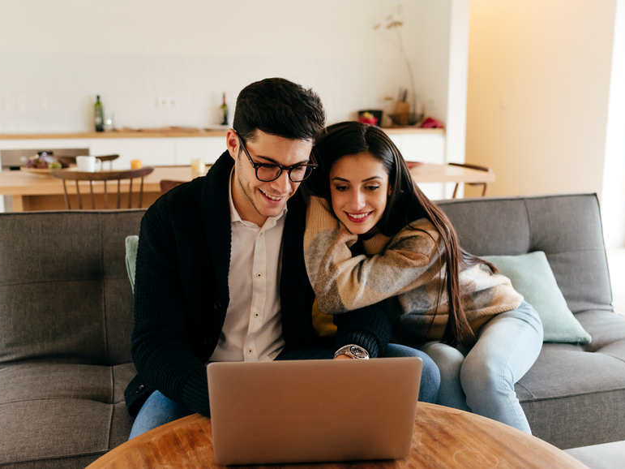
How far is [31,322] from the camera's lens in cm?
159

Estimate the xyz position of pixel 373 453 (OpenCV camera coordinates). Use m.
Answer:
(0.09, 0.33, 0.83)

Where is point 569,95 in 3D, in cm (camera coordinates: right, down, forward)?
(217, -118, 469)

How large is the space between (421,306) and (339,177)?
0.44 m

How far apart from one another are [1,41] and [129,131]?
125 cm

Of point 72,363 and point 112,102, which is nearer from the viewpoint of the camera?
point 72,363

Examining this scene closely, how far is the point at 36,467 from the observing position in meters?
1.17

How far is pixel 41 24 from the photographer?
4.59 m

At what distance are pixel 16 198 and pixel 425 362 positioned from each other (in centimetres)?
231

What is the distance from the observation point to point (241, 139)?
1218mm

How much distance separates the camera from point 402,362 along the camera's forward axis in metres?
0.76

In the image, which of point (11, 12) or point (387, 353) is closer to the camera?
point (387, 353)

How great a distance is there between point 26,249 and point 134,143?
289 cm

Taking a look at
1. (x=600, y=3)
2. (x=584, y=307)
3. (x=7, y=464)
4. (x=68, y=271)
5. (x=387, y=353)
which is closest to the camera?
(x=7, y=464)

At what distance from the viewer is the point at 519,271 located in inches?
72.6

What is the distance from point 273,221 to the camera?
1.36 metres

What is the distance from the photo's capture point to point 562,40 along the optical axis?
4.69 meters

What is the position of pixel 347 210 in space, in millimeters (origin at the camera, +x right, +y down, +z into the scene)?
(90, -62, 1426)

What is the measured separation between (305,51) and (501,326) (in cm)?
420

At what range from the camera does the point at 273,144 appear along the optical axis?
117cm

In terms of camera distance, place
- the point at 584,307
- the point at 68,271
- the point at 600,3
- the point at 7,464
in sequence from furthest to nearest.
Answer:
the point at 600,3
the point at 584,307
the point at 68,271
the point at 7,464

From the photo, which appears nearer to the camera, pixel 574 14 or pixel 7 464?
pixel 7 464

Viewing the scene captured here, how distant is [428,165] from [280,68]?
2124 millimetres
